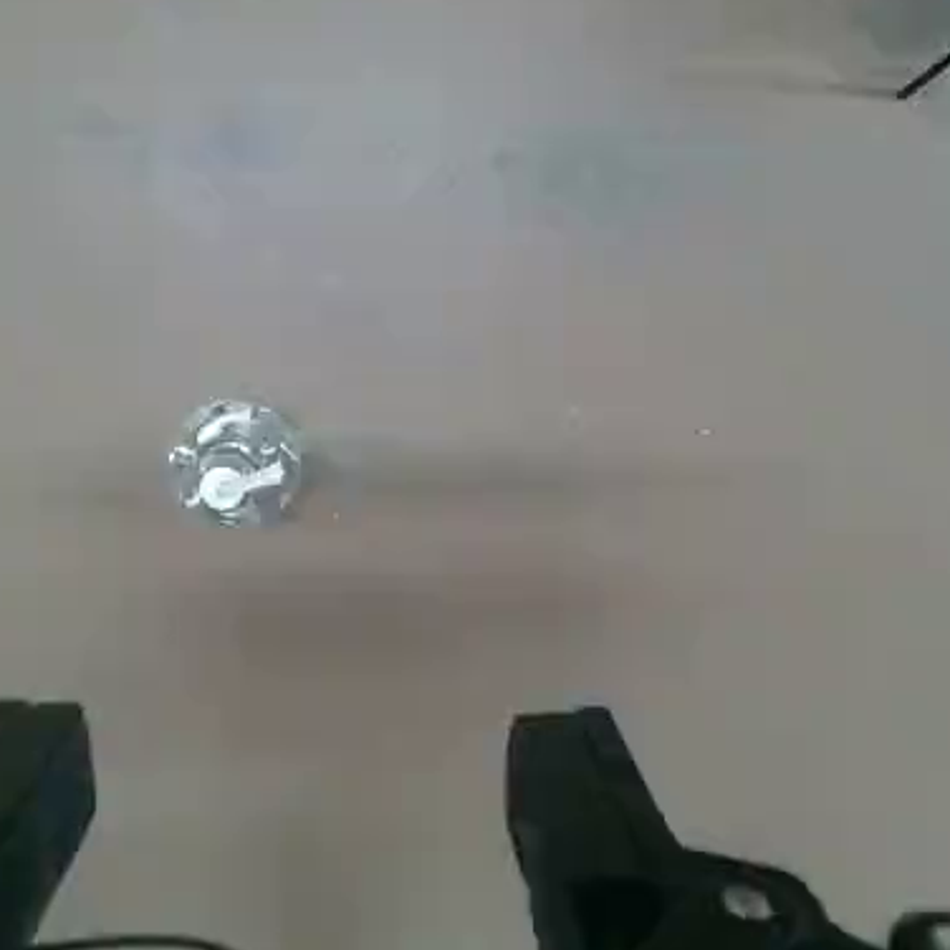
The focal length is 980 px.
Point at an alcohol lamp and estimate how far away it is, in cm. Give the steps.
Pixel: (236, 463)
Edge pixels: (170, 462), (301, 462)
Apparent span = 301 − 170 = 131 px
Real span ≈ 8.1 cm
Distance from the camera = focal length × real span ÷ apparent span = 980 × 8.1 ÷ 131 = 60.6 cm
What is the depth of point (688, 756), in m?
0.641
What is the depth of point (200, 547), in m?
0.613
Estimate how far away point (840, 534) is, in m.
0.621
